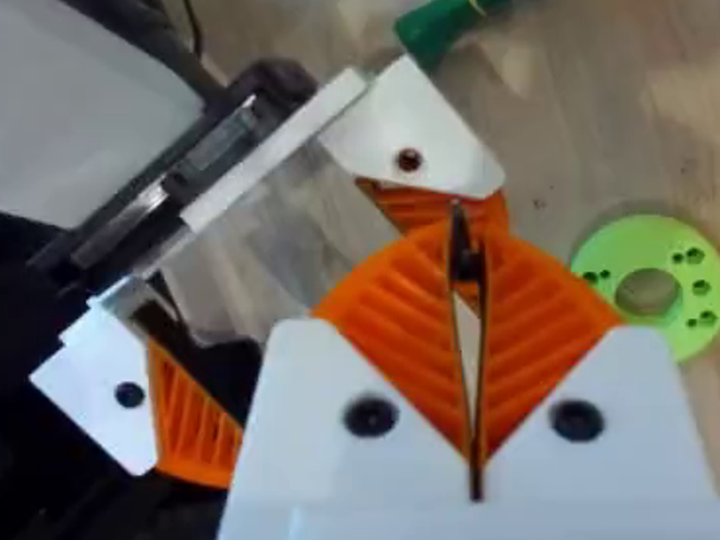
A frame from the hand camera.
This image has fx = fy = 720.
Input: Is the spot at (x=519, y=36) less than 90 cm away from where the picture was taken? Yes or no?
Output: yes
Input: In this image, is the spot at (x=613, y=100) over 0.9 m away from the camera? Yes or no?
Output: no
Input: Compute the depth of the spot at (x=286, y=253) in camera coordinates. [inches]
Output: approx. 17.7 in
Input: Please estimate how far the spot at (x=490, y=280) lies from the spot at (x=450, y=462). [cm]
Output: approx. 6.2 cm
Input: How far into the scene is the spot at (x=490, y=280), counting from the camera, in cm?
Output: approx. 17.9 cm
